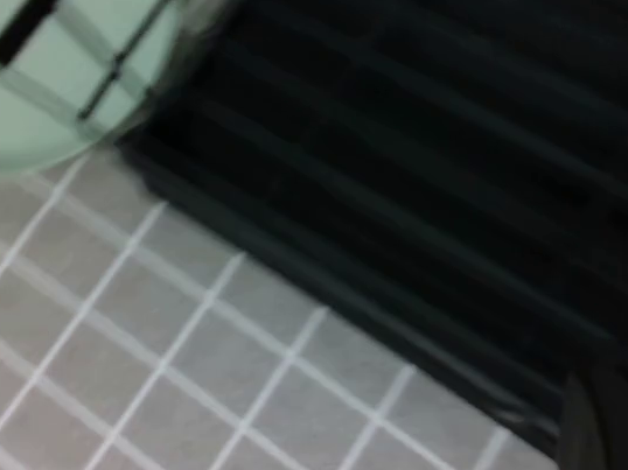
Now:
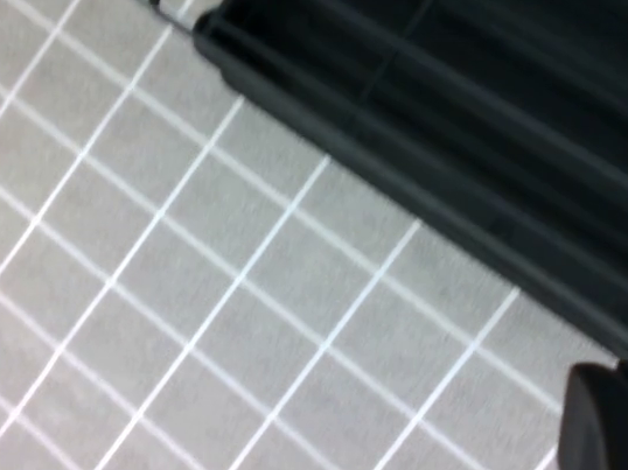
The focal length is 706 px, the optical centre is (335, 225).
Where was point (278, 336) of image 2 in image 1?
[198, 420]
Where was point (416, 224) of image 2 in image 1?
[323, 310]
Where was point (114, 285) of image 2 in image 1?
[39, 380]
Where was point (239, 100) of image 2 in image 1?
[161, 204]
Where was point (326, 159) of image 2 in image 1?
[241, 254]
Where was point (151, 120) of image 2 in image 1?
[77, 223]
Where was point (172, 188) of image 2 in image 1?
[97, 285]
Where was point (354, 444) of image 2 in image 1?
out of view
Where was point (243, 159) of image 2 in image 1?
[164, 256]
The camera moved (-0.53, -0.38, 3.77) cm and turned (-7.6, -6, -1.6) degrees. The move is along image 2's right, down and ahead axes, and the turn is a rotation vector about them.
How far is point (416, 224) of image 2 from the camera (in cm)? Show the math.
In image 1: (323, 310)
Lens distortion: small
With the camera's turn undone = (323, 310) rotated by (7.6, 6, 1.6) degrees = (396, 217)
Disparity in x = 396 − 416 = -20 px
Pixels from centre = 396 − 335 = 61 px
Depth = (focal length × move right − pixels from centre × move ahead) ÷ disparity = (706 × (-0.53) − 61 × 3.77) ÷ (-20) = (-374.18 − 229.97) ÷ (-20) = -604.15 ÷ (-20) = 30.2 cm
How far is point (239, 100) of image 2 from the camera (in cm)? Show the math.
In image 1: (161, 204)
Lens distortion: small
With the camera's turn undone = (161, 204) rotated by (7.6, 6, 1.6) degrees = (238, 107)
Disparity in y = 107 − 100 = 7 px, too small to triangulate
Depth ≈ 32.1 cm
